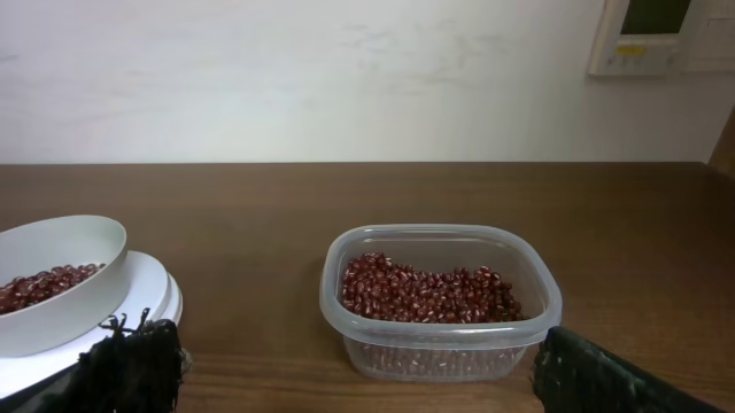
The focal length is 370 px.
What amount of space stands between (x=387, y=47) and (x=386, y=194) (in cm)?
21.6

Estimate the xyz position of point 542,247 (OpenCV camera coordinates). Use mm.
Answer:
(201, 46, 418)

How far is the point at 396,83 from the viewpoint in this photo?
56.7cm

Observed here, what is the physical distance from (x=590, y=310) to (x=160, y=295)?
0.372 meters

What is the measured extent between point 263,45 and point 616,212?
1.766ft

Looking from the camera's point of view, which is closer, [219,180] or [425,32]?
[425,32]

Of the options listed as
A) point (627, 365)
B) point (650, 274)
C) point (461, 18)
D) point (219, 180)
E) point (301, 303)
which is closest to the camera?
point (627, 365)

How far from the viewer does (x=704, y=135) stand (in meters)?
0.604

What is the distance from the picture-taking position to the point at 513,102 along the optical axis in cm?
58.0

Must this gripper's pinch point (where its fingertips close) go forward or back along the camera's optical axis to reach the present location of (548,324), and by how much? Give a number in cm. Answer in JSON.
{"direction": "forward", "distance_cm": 13.2}

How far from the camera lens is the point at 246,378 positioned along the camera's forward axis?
277 mm

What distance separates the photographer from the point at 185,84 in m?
0.570

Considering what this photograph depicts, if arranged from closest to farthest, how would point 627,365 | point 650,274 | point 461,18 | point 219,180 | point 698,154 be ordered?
1. point 627,365
2. point 650,274
3. point 461,18
4. point 219,180
5. point 698,154

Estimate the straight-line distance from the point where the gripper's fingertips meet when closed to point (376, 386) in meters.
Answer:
0.201

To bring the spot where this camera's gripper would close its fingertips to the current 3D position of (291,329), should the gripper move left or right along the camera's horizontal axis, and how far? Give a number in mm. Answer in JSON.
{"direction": "left", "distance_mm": 62}

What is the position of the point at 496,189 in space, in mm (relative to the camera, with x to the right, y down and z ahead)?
(192, -24, 541)

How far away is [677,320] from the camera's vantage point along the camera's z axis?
322 mm

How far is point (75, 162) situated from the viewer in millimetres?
633

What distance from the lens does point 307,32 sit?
0.534 metres

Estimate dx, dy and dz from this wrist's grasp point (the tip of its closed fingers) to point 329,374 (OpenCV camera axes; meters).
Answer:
(-0.026, 0.092, 0.185)

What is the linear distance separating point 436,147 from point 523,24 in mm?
213

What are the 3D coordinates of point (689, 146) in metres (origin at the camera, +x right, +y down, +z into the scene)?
(0.541, -0.100, 0.614)

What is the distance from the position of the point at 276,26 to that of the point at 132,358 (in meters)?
0.545

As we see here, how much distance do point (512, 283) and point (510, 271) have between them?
0.010m

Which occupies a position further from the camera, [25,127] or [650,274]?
[25,127]

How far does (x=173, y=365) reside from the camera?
90 millimetres

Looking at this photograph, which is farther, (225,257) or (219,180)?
(219,180)
